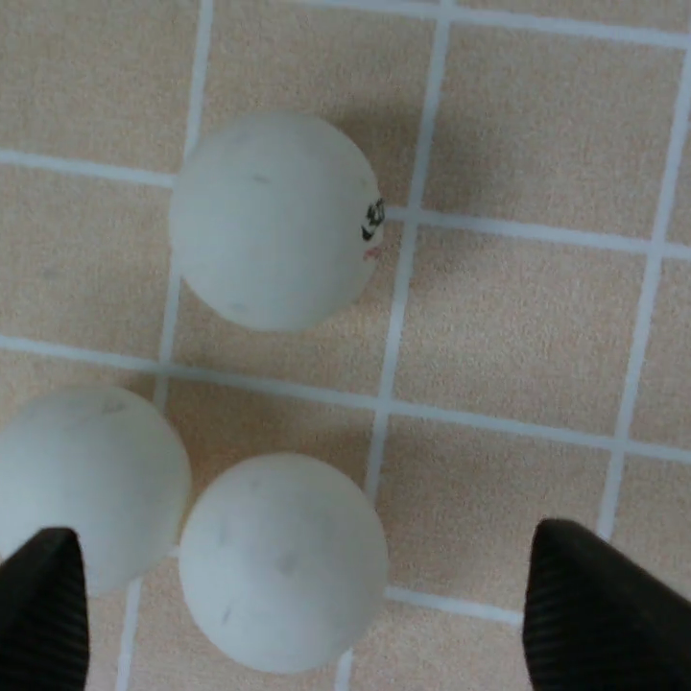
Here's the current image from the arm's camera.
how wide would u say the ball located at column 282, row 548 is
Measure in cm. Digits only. 3.8
